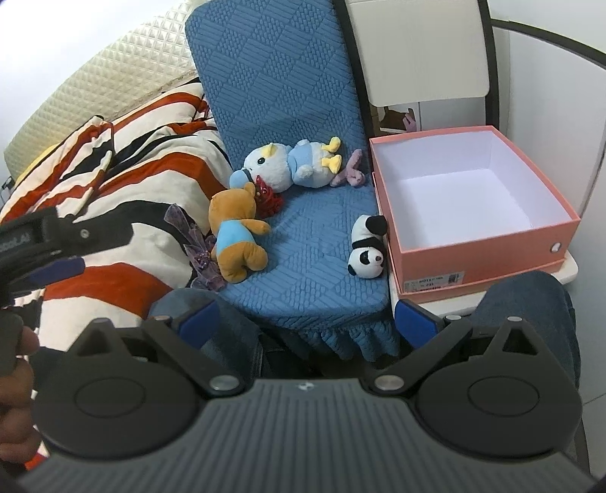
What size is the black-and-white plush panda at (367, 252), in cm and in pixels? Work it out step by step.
True span ≈ 10.0 cm
Opposite edges: (365, 278), (372, 216)
Apparent span = sqrt((372 - 365)^2 + (278 - 216)^2) = 62 px
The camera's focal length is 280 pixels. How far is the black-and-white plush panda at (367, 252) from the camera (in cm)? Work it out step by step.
Distance = focal length * true span / apparent span = 280 * 10.0 / 62 = 45.2 cm
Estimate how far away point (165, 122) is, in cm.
78.0
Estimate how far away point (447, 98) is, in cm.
48.1
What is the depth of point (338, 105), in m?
0.53
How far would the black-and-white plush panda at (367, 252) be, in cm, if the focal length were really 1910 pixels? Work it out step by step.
Distance = focal length * true span / apparent span = 1910 * 10.0 / 62 = 308.1 cm
